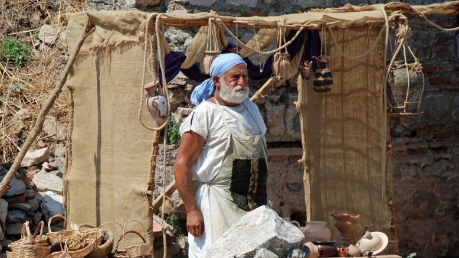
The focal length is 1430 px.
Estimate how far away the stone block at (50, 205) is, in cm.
1449.9
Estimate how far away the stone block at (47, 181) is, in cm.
1528.6
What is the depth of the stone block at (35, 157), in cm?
1581.9
